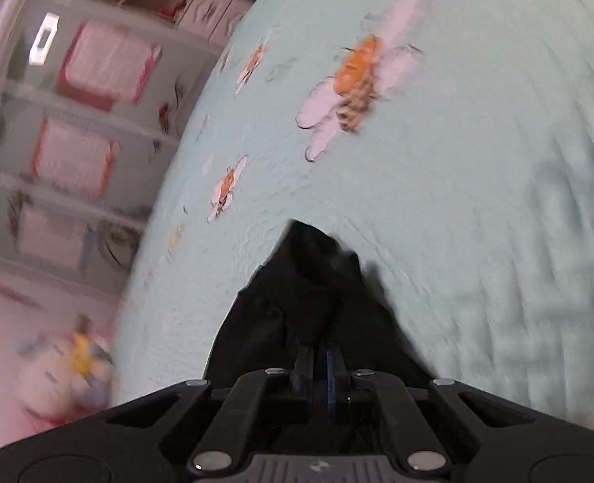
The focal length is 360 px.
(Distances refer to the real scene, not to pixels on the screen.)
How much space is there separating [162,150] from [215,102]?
4.969 ft

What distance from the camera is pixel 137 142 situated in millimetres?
2315

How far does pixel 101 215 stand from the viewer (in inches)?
96.66

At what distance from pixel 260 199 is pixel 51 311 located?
2.61 metres

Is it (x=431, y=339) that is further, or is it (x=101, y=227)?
(x=101, y=227)

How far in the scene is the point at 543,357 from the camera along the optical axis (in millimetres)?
111

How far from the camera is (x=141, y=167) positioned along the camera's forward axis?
7.885 ft

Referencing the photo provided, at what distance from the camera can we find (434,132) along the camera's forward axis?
0.20 m

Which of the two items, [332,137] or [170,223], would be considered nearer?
[332,137]

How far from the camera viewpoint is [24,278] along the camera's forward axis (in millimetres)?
2328

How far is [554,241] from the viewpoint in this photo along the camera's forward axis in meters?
0.12

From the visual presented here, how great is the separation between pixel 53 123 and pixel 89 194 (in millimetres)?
613

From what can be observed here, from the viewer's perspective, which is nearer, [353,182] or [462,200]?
[462,200]

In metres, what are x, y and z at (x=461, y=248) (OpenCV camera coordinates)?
(0.079, 0.003, 0.163)

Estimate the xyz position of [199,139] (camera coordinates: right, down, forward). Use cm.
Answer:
(-30.9, -32.1, 108.9)

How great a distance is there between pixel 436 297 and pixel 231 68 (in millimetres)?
1086

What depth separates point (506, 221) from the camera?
14.5 centimetres

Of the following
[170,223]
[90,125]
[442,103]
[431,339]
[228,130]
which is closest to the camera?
[431,339]

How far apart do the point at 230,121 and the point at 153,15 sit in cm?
191.0

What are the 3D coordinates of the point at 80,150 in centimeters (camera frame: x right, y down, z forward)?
(-153.6, -66.8, 219.5)

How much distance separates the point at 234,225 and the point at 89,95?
2.28 meters

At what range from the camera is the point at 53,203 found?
2.28 metres

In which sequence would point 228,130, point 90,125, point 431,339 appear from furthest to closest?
point 90,125 → point 228,130 → point 431,339
